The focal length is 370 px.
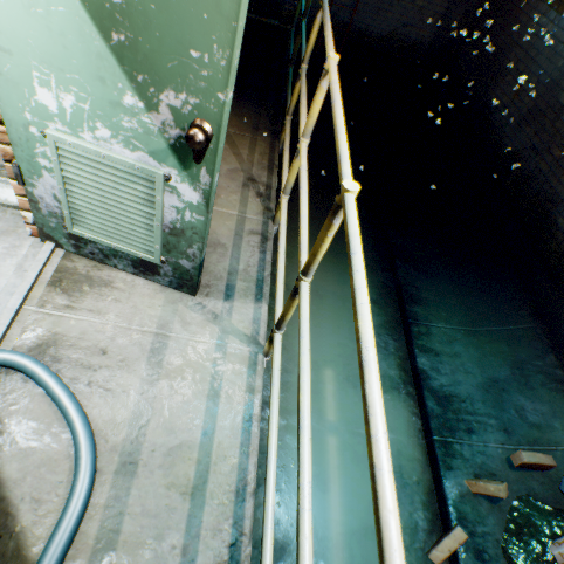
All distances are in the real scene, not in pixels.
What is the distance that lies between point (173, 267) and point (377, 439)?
1.75 meters

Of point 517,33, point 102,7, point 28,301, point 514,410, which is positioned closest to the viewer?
point 102,7

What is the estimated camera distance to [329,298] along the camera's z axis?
416 cm

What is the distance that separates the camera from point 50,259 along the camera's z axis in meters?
2.31

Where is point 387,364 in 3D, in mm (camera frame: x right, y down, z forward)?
(1051, 844, 3805)

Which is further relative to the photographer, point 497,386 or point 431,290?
point 431,290

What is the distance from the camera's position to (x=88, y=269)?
2345 millimetres

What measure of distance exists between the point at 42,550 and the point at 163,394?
82 centimetres

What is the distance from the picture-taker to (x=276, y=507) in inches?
104

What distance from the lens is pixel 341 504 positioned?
9.17ft

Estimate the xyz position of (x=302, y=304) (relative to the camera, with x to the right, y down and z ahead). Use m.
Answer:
(0.09, 0.11, 1.68)

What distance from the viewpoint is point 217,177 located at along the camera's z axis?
1.82 meters

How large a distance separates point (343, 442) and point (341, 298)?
160 cm

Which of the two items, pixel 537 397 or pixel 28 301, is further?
pixel 537 397

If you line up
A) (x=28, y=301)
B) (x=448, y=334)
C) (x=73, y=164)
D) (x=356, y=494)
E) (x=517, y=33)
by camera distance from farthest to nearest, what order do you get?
(x=517, y=33) > (x=448, y=334) > (x=356, y=494) > (x=28, y=301) > (x=73, y=164)

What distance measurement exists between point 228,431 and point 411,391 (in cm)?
233

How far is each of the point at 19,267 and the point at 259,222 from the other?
173cm

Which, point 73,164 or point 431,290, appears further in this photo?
point 431,290

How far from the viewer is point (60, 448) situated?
5.41 feet

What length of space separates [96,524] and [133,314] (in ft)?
3.72

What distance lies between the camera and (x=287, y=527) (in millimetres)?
2583

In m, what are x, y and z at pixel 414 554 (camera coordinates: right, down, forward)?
(0.98, 2.03, 2.72)

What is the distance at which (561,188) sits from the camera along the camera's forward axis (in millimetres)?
4546
